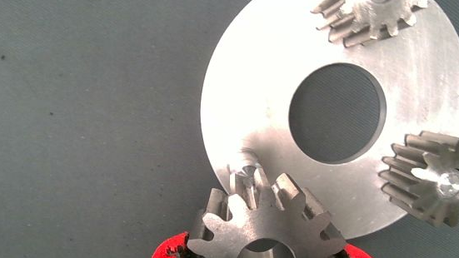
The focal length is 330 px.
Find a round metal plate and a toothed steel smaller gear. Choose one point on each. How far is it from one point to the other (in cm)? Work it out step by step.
Round metal plate: at (271, 46), depth ≈ 15.7 cm
Toothed steel smaller gear: at (436, 176), depth ≈ 14.7 cm
Offset across the image ≈ 9.7 cm
Depth offset = 15.7 − 14.7 = 1.0 cm
Straight-line distance = √(offset across the image² + depth offset²) = √(9.7² + 1.0²) = 9.8 cm
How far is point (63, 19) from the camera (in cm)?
15.6
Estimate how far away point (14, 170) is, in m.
0.171
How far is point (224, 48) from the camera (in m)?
0.157
